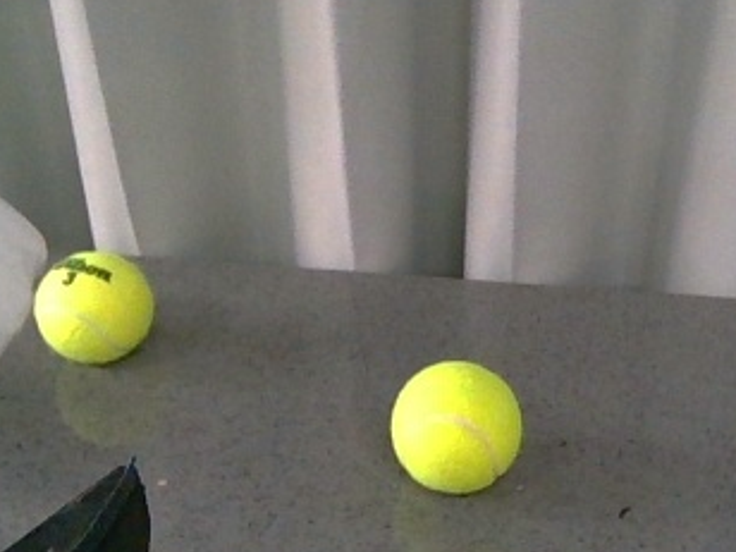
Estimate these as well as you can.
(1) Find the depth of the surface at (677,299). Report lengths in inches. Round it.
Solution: 26 inches
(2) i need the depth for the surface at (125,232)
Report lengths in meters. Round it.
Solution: 0.72 meters
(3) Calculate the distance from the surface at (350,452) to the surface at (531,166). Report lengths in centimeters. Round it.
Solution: 24 centimeters
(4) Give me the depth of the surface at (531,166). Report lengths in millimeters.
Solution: 638 millimeters
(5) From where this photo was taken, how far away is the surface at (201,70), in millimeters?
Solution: 680 millimeters
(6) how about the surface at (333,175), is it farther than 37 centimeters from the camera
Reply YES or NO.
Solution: YES
